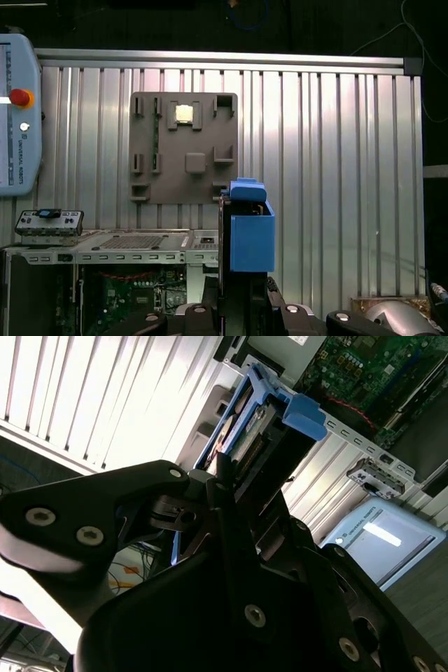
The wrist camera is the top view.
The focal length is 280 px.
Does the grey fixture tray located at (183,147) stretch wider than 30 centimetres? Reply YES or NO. NO
